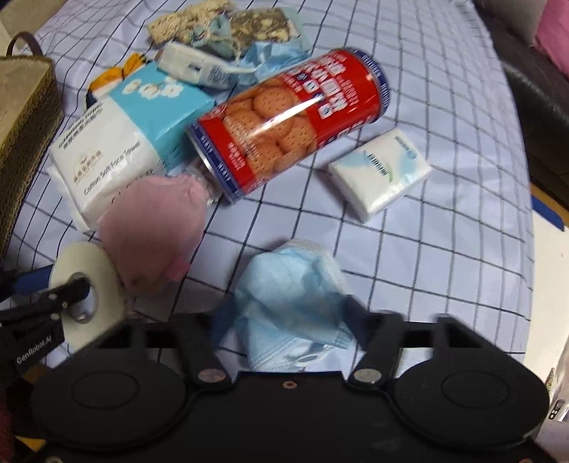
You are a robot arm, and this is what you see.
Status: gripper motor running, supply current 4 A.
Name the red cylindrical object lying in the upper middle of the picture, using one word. Can
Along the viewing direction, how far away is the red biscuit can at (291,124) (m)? 0.167
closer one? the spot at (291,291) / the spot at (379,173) spot at (291,291)
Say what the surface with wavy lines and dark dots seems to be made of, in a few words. Some kind of fabric
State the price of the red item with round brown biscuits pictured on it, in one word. Unknown
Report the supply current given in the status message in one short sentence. The supply current is 4 A.
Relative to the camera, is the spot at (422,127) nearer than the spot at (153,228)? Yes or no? no
